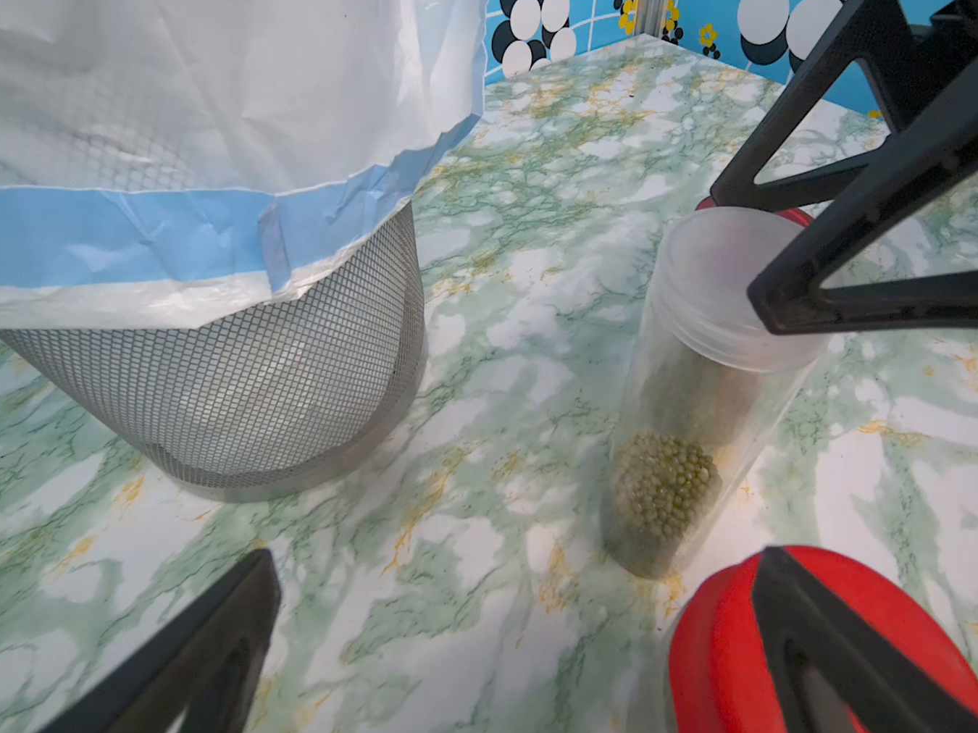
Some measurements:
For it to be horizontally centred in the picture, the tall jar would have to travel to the left.
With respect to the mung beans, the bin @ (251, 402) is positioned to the left in the frame.
